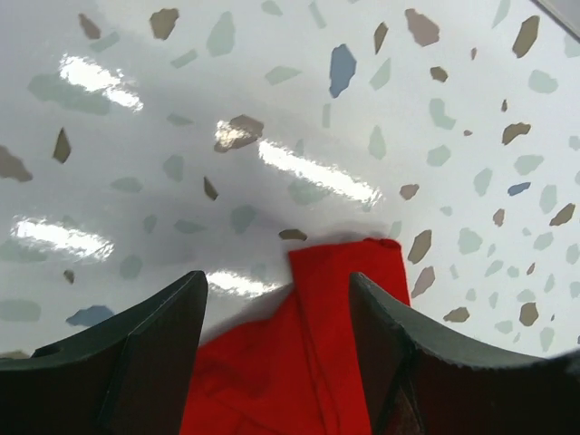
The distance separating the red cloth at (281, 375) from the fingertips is 6.9 cm.
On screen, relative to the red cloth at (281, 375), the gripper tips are higher.
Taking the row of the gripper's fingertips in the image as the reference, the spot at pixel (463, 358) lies below it.
